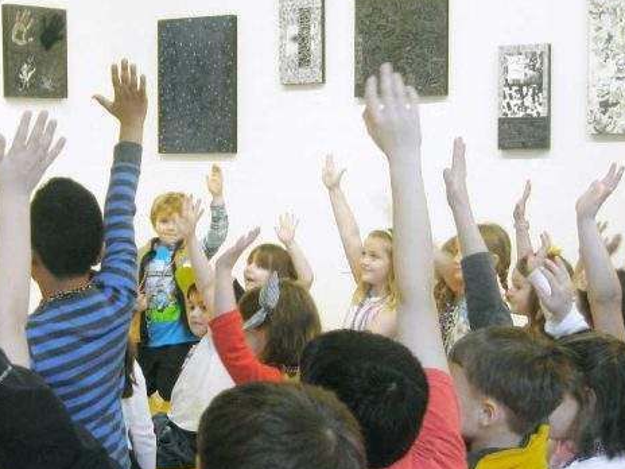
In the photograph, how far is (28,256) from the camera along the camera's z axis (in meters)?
2.22

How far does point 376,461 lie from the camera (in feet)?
7.60

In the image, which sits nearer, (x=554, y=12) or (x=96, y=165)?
(x=554, y=12)

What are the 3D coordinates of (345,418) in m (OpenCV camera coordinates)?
(0.05, 0.26, 1.93)

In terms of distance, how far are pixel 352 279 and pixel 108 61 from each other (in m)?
2.25

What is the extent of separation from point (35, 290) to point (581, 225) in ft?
20.0

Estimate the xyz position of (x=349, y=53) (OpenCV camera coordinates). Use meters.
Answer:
(0.21, -1.06, 8.06)

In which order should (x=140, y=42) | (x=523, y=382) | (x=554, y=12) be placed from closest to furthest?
(x=523, y=382) → (x=554, y=12) → (x=140, y=42)

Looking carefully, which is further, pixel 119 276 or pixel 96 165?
pixel 96 165

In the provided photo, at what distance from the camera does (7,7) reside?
8.09 m

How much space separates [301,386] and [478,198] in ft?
19.4

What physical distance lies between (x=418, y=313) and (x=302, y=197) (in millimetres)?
5687

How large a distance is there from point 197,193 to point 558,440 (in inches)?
214

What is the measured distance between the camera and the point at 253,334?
15.4 feet

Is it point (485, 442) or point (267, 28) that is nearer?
point (485, 442)

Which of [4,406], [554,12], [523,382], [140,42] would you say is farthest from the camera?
[140,42]

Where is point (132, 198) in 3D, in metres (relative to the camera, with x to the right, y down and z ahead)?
(-0.41, -0.08, 3.07)

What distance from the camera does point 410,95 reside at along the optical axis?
2658 mm

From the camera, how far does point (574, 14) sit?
24.2 ft

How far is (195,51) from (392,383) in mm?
6496

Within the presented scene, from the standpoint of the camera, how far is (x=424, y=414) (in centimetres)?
234

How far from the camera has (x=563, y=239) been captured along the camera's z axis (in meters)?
7.44

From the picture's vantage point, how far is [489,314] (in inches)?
131
